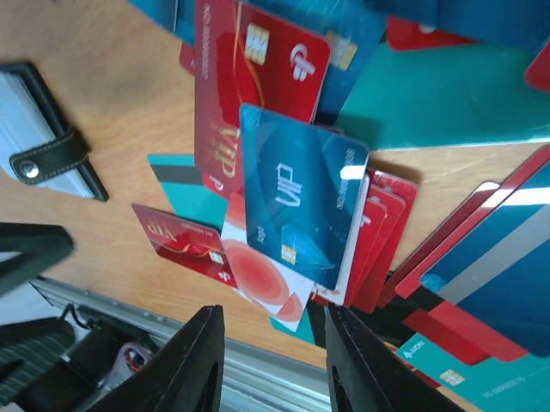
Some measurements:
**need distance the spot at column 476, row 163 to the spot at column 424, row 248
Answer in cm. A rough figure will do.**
Just about 4 centimeters.

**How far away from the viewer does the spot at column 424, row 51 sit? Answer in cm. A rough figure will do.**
Maybe 9 centimeters.

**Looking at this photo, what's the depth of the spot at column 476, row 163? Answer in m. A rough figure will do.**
It's roughly 0.10 meters from the lens.

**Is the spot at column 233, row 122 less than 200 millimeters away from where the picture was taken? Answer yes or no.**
yes

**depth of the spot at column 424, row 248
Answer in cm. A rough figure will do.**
Somewhere near 13 centimeters.

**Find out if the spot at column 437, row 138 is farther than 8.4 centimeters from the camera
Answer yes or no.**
yes

